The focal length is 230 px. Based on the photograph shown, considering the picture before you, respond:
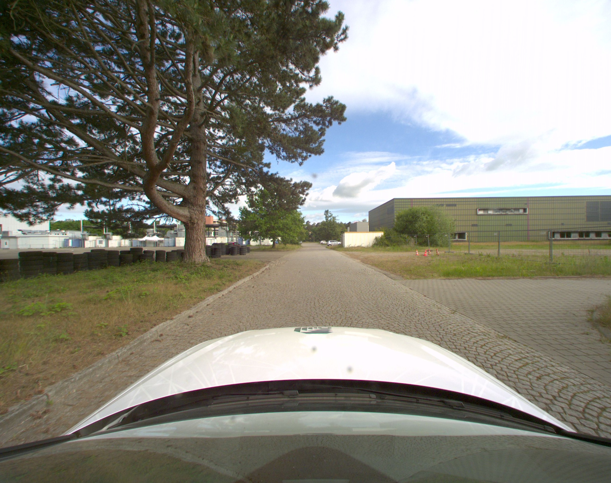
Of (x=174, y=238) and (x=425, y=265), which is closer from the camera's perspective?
(x=425, y=265)

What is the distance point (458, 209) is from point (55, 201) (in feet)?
193

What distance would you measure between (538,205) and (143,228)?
69.8 metres

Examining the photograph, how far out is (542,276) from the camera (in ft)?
28.4

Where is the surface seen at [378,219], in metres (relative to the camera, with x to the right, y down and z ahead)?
(18.75, -5.45, 62.41)

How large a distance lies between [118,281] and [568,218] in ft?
246

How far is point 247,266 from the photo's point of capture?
465 inches

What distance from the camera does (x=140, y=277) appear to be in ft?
22.9

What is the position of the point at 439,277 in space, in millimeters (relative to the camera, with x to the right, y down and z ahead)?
(5245, 1490, 9259)

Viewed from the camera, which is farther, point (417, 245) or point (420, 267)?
point (417, 245)

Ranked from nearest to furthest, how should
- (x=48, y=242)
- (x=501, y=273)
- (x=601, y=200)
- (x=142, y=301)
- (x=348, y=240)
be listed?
(x=142, y=301)
(x=501, y=273)
(x=348, y=240)
(x=601, y=200)
(x=48, y=242)

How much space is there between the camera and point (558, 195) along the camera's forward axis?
161 ft

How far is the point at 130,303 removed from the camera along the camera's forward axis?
4626mm

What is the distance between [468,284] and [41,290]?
12218mm

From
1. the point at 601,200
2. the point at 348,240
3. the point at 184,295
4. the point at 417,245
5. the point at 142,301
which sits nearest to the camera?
the point at 142,301

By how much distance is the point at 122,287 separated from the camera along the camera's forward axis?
5.89m

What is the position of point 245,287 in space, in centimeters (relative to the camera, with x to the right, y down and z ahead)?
(-216, 158, 771)

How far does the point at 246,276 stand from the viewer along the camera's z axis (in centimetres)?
964

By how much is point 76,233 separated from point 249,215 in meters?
81.8

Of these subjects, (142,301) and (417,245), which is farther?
(417,245)

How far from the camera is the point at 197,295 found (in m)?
6.06

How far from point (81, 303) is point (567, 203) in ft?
248

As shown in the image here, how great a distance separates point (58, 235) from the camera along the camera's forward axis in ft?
232
